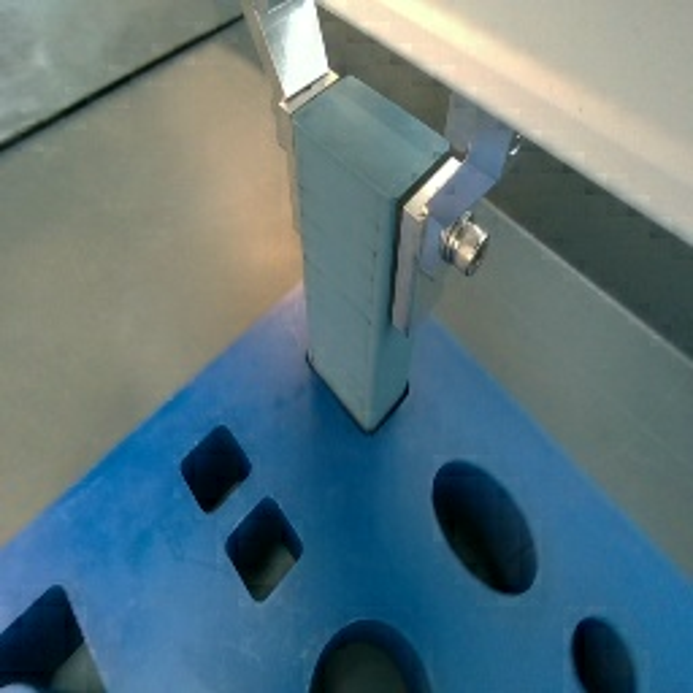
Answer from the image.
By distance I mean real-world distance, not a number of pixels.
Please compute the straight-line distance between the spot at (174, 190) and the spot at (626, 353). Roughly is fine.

~13 in

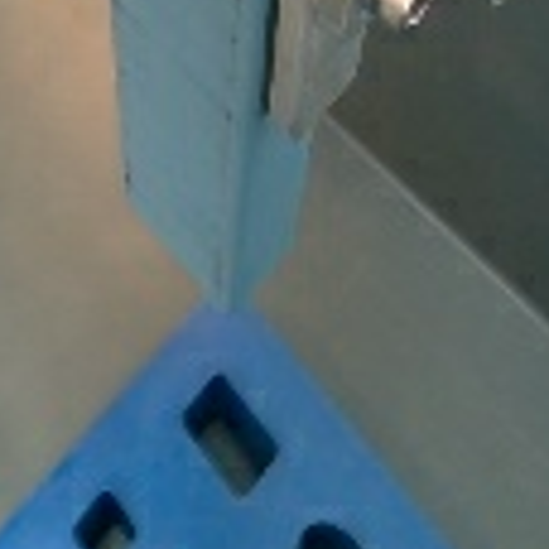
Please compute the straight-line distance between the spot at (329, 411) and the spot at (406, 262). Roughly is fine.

~5 in

